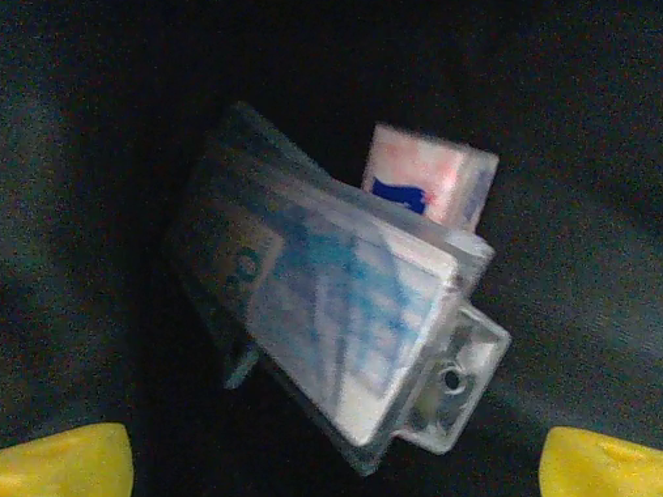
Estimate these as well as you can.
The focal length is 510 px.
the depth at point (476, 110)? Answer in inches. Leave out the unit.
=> 9.7
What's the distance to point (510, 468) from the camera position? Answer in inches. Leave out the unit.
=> 8.7
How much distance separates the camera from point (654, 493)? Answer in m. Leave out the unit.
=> 0.066
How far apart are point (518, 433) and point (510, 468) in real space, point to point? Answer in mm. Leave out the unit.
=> 16
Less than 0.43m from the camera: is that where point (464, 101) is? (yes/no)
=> yes
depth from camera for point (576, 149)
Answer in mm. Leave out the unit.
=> 216
